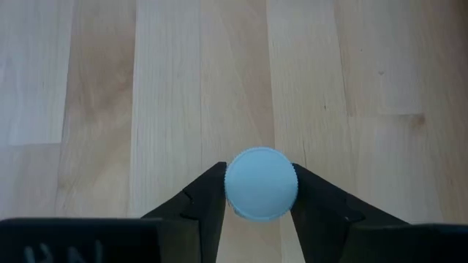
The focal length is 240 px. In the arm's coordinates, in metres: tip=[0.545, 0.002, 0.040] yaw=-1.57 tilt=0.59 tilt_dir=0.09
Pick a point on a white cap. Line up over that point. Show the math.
White cap: at (260, 182)
Spot straight below the gripper: (258, 175)
Gap right in the image ≈ 0.000 m
Gap up in the image ≈ -0.004 m
Image right, in the arm's axes = (cos(yaw), sin(yaw)) = (cos(-1.57), sin(-1.57)) = (0.001, -1.000)
Image up, in the arm's axes = (-sin(yaw), cos(yaw)) = (1.000, 0.001)
Move = gap right × image right + gap up × image up = 0.000 × (0.001, -1.000) + (-0.004) × (1.000, 0.001) = (-0.004, 0.000) m
Goal = tip + move = (0.545, 0.002) + (-0.004, 0.000) = (0.541, 0.002) m
Distance to move = √((-0.004)² + 0.000²) = 0.004 m
Lined up already (within 0.02 m)? 0.004 < 0.02, so yes
